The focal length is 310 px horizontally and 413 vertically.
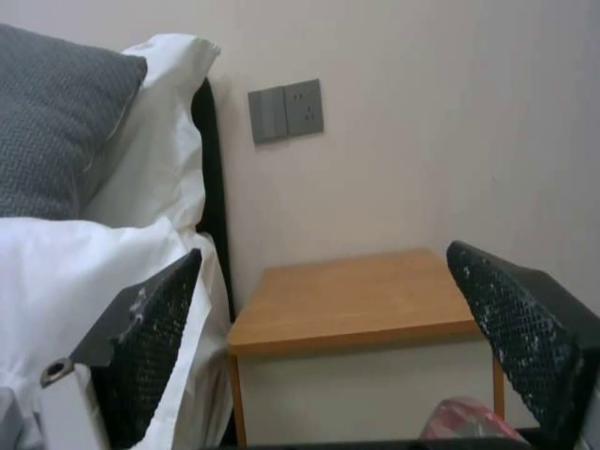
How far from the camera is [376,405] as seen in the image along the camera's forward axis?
1.502 feet

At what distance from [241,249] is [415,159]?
18.17 inches

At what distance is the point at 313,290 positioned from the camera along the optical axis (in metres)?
0.599

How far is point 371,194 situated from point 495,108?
1.048ft

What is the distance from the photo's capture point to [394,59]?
2.302 ft

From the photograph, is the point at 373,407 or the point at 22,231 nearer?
the point at 22,231

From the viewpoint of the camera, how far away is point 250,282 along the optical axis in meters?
0.793

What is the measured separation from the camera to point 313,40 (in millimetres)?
708

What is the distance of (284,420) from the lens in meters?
0.474

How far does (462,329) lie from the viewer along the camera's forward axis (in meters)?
0.418

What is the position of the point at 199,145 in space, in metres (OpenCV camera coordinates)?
(-0.217, -0.132, 0.647)

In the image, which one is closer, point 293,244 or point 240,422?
point 240,422

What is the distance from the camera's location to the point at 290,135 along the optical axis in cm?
73.8

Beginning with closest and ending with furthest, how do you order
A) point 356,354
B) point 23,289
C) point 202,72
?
point 23,289 → point 356,354 → point 202,72

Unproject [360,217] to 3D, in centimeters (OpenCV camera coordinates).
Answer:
(14.7, -1.9, 75.2)

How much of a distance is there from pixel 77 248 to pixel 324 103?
0.623m

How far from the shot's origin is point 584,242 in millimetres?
726

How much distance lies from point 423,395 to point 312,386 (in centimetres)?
16.4

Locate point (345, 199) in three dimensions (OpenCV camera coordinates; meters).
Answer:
(0.110, -0.053, 0.749)

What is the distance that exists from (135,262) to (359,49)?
658 mm

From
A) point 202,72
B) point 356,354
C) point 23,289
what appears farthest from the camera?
point 202,72

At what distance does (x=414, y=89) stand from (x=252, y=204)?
1.434 ft

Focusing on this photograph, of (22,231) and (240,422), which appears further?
(240,422)
